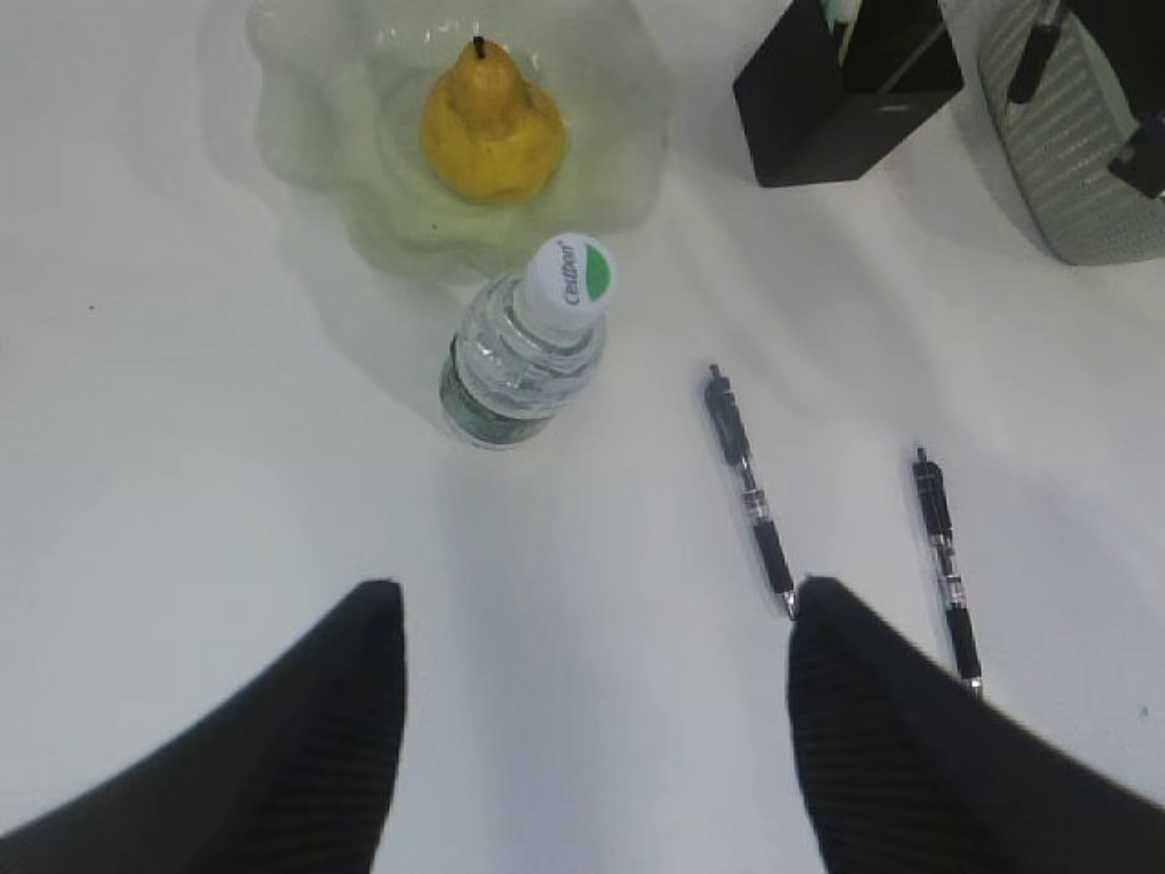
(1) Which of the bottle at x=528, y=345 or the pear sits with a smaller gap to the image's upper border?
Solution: the pear
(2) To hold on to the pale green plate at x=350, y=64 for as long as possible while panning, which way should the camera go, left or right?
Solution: left
